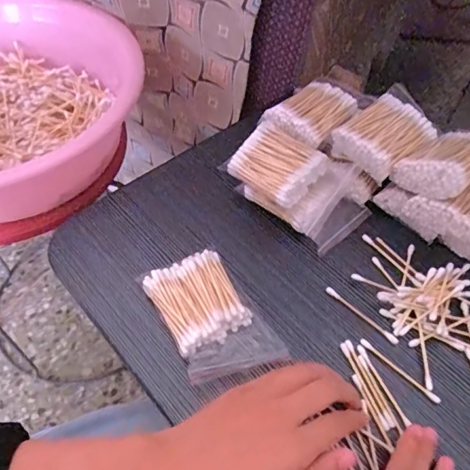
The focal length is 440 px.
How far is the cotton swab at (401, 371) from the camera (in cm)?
34.2
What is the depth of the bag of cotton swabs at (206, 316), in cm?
35.9
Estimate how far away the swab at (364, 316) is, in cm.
37.0
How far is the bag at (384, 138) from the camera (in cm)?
40.8
